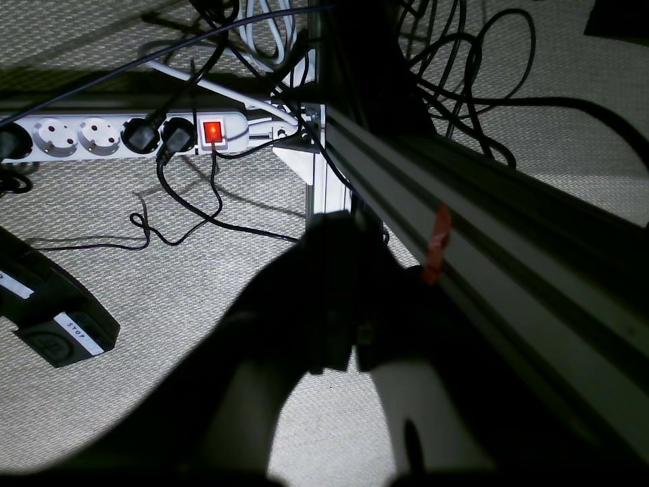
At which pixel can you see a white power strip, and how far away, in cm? (93, 136), 44.5 centimeters
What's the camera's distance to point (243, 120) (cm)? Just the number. 45.7
